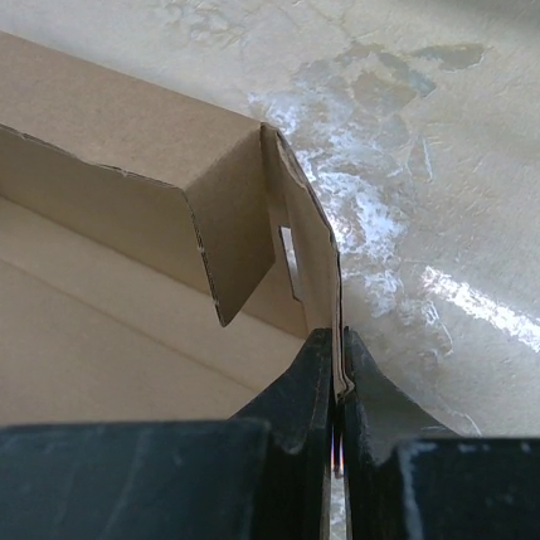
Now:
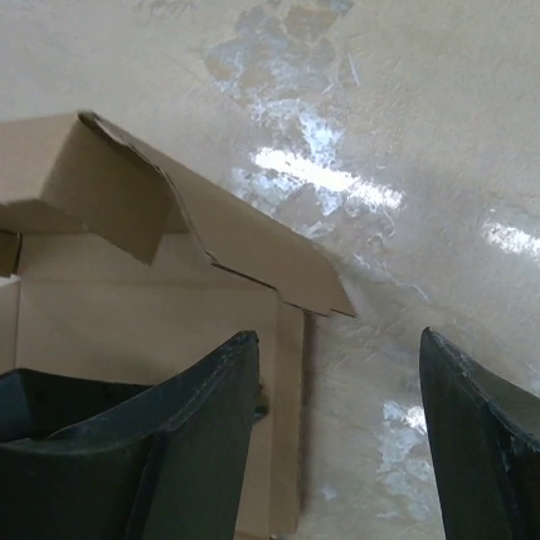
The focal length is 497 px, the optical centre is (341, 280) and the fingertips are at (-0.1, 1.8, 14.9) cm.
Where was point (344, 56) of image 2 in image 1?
[418, 141]
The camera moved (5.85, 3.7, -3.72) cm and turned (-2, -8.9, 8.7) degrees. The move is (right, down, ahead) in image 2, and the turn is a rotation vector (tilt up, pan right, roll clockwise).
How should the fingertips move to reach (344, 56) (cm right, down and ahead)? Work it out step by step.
In image 1: (418, 141)
Lens distortion: small
Corrected for the turn = (418, 141) rotated by (2, 8.9, -8.7) degrees = (476, 100)
Parallax in x = 476 − 344 = 132 px
Pixels from centre = 476 − 341 = 135 px
Depth = (focal length × move right − pixels from centre × move ahead) ÷ parallax = (497 × 5.85 − 135 × (-3.72)) ÷ 132 = (2907.45 − (-502.2)) ÷ 132 = 3409.65 ÷ 132 = 25.8 cm
Right of the camera ≈ 0.2 cm
Down from the camera ≈ -11.8 cm
From the fingertips = (right, down, depth) − fingertips = (0.2, -11.8, 25.8) − (-0.1, 1.8, 14.9) = (0.3, -13.6, 10.9) cm
Would the fingertips close on that exact spot? no
